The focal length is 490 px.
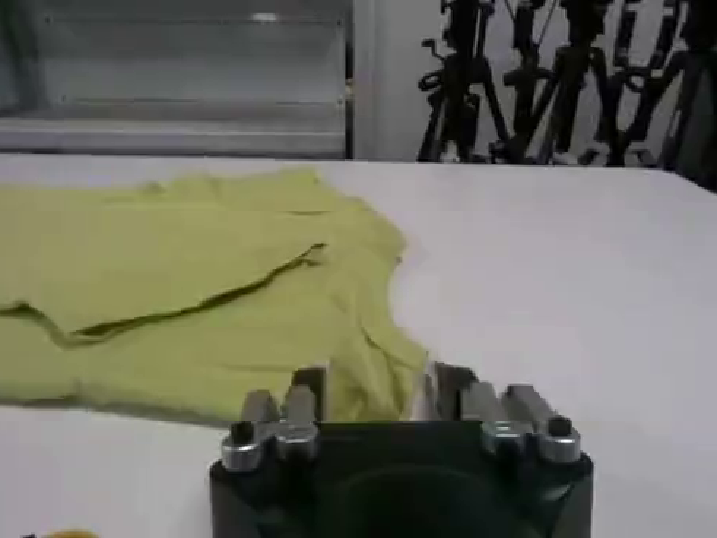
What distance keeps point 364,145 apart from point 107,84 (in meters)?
0.738

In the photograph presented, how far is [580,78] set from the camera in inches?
43.15

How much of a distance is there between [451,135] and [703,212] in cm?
65.6

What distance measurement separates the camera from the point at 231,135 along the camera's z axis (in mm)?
1036

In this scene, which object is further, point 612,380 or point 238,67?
point 238,67

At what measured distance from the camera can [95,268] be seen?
1.096ft

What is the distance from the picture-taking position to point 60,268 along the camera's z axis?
333 millimetres

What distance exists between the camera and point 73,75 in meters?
1.367

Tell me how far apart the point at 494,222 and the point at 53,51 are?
143.8 centimetres

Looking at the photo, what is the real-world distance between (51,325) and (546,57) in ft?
4.547

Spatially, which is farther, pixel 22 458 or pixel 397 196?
pixel 397 196

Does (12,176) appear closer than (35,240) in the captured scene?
No

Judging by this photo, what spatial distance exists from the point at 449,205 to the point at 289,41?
1037 mm

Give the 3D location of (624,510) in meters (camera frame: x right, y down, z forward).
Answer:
(0.094, 0.086, 0.165)

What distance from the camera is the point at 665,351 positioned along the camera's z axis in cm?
24.9

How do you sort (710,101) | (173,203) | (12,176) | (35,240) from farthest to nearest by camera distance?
(710,101) → (12,176) → (173,203) → (35,240)

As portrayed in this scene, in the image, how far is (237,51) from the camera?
1.316m

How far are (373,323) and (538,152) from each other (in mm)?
1014

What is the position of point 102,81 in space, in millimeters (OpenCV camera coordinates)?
(-711, -522, 1370)

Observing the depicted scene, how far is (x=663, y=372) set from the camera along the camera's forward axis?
0.234 metres

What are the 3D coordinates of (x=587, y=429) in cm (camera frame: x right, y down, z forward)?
(9.8, 6.8, 20.1)

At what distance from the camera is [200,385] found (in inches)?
8.87

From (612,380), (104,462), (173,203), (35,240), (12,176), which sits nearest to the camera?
(104,462)
